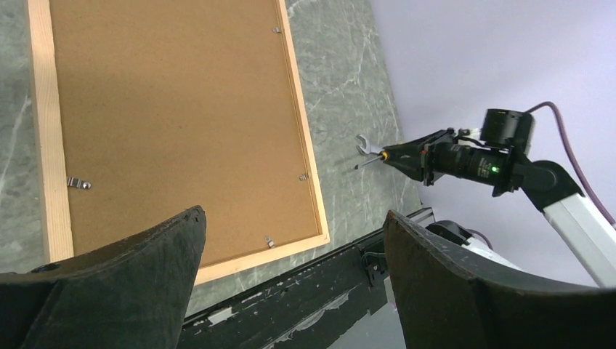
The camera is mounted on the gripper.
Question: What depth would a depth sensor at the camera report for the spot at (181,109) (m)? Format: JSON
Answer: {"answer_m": 0.362}

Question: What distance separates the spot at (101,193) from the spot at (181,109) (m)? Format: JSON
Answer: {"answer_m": 0.129}

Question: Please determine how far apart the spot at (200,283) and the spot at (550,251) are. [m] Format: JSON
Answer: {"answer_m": 0.754}

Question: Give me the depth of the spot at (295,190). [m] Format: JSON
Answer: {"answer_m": 0.472}

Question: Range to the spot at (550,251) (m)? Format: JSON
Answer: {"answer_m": 0.696}

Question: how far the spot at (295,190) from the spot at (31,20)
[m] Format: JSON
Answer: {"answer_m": 0.337}

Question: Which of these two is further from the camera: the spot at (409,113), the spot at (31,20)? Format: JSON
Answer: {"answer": "spot at (409,113)"}

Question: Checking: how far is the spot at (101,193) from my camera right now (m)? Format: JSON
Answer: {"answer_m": 0.283}

